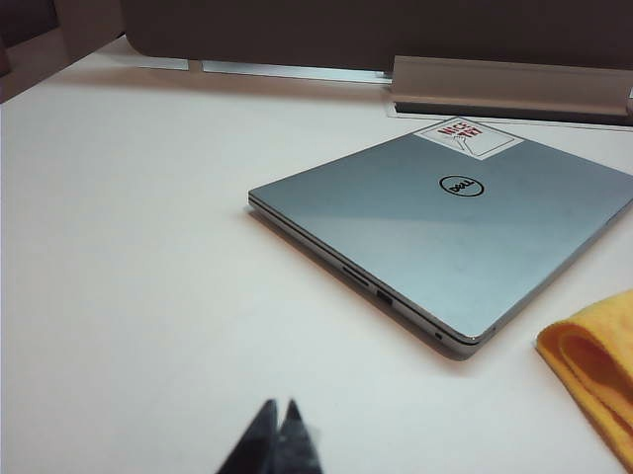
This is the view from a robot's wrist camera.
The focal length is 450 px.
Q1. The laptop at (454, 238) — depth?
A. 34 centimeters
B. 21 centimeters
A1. A

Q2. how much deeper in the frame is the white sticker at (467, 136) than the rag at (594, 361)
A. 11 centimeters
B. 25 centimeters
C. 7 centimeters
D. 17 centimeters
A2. B

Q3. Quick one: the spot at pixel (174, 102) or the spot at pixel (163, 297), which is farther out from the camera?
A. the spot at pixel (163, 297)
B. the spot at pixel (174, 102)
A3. B

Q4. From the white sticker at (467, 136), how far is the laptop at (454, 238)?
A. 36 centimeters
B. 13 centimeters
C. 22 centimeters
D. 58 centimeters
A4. C

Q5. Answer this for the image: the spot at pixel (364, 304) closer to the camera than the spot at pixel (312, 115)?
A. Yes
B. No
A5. A

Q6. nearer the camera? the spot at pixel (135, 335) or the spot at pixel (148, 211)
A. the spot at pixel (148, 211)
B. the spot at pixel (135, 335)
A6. B

